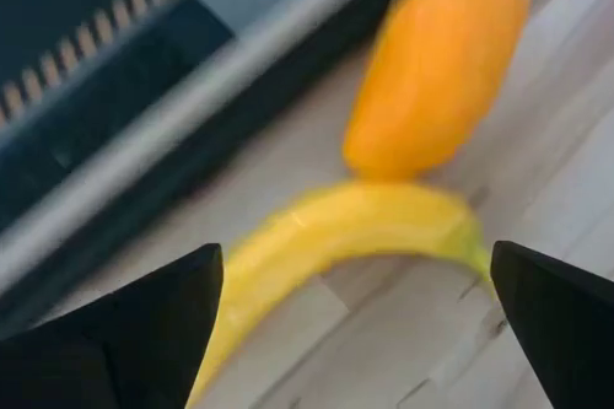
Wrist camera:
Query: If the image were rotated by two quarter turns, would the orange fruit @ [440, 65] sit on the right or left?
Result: left
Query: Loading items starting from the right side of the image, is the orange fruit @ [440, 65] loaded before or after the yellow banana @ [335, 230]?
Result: before
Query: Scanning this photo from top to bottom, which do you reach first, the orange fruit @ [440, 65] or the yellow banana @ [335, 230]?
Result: the orange fruit
